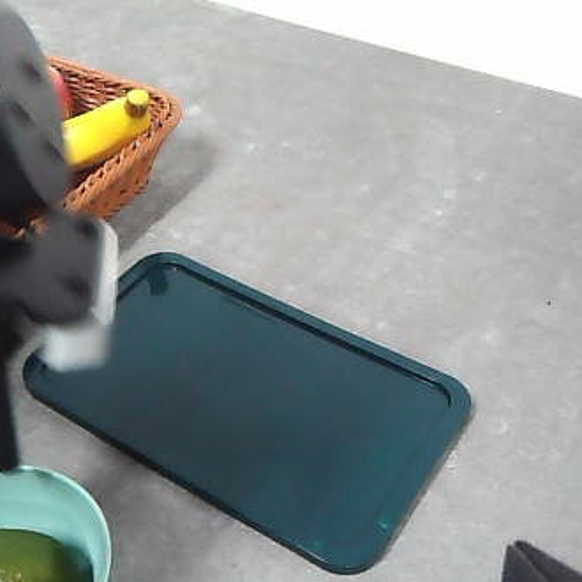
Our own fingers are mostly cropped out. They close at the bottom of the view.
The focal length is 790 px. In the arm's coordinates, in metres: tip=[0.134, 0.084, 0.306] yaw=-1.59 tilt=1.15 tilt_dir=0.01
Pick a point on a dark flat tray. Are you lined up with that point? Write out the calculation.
Dark flat tray: pixel (253, 402)
Going straight down, the gripper lands: below the picture
Offset right in the picture ≈ -0.001 m
Offset up in the picture ≈ 0.286 m
Picture right, in the arm's axes = (cos(yaw), sin(yaw)) = (cos(-1.59), sin(-1.59)) = (-0.019, -1.000)
Picture up, in the arm's axes = (-sin(yaw), cos(yaw)) = (1.000, -0.019)
Move = offset right × picture right + offset up × picture up = -0.001 × (-0.019, -1.000) + 0.286 × (1.000, -0.019) = (0.286, -0.004) m
New position = tip + move = (0.134, 0.084) + (0.286, -0.004) = (0.420, 0.080) m
Distance to move = √(0.286² + (-0.004)²) = 0.286 m
Lined up (within 0.02 m)? 0.286 ≥ 0.02, so no
